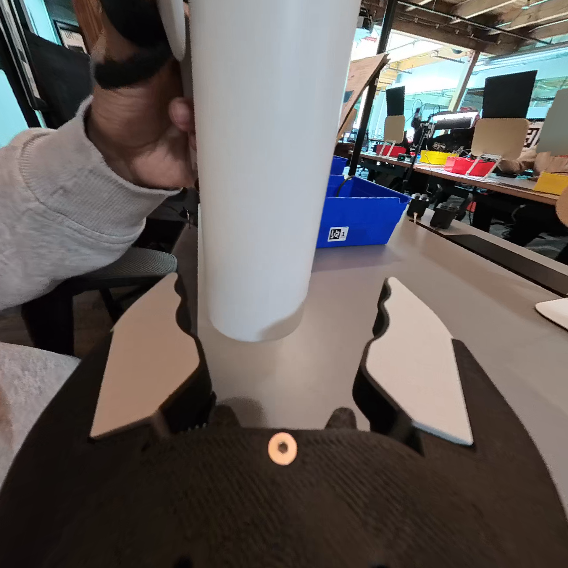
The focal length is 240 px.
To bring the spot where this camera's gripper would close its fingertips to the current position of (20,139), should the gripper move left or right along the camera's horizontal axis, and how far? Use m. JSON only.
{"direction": "left", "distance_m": 0.190}

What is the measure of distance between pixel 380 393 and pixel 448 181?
2405 mm

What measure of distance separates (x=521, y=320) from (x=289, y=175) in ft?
1.381

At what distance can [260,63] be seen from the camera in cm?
8.4

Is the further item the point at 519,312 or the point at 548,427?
the point at 519,312

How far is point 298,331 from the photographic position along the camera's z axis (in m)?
0.281

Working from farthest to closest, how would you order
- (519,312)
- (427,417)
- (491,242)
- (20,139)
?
(491,242) → (519,312) → (20,139) → (427,417)

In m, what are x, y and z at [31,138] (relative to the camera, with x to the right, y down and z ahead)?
(-0.181, -0.104, 0.171)

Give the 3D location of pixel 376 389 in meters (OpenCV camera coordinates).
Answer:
(0.026, 0.030, 0.068)

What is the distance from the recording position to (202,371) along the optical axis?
0.234 ft

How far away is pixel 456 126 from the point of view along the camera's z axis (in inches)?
71.83

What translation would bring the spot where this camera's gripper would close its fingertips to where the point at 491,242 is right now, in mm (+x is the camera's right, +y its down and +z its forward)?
(523, -99, 455)

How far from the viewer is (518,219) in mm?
1501

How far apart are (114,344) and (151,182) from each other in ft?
0.493

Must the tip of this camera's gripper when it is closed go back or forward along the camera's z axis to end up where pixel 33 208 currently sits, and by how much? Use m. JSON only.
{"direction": "forward", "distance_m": 0.032}

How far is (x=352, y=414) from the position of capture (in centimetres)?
6.0

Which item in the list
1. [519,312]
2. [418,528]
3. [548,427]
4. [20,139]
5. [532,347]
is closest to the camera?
[418,528]

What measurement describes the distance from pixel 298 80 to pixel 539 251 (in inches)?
131.67

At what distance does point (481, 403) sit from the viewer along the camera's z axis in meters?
0.064

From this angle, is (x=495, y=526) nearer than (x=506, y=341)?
Yes

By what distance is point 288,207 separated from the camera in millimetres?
110

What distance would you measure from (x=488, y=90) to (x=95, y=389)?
7.717 ft

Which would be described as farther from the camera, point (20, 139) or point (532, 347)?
point (532, 347)

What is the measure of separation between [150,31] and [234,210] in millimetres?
87

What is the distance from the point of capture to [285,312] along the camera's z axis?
0.145 metres

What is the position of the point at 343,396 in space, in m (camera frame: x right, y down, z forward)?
(0.054, 0.103, 0.217)

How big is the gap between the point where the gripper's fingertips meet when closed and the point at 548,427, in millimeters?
275
